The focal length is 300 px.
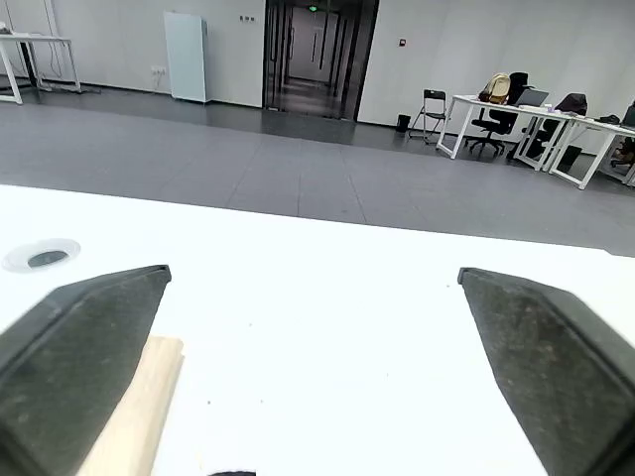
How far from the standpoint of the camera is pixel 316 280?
30.7 cm

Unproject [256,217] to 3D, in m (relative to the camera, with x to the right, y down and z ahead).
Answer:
(-0.081, -0.051, 0.408)

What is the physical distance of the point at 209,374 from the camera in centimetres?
20.2

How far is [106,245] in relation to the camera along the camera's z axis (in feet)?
1.02

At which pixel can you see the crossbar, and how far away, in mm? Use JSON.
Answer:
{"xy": [134, 416], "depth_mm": 166}

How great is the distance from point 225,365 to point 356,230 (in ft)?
0.87

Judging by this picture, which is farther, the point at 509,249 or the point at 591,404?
the point at 509,249

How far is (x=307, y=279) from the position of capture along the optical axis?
307 millimetres

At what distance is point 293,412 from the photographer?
189 mm

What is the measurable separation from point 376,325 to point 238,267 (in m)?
0.15

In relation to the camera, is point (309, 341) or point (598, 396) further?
point (309, 341)

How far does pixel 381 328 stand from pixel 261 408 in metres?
0.12

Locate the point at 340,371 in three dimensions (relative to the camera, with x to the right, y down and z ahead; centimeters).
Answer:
(1.8, 8.5, 22.0)

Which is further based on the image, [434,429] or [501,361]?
[434,429]

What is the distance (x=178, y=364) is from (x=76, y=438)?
0.511 ft

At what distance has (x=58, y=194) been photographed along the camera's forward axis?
0.39 metres

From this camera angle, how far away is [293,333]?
0.24 m

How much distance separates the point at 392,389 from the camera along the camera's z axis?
213 millimetres
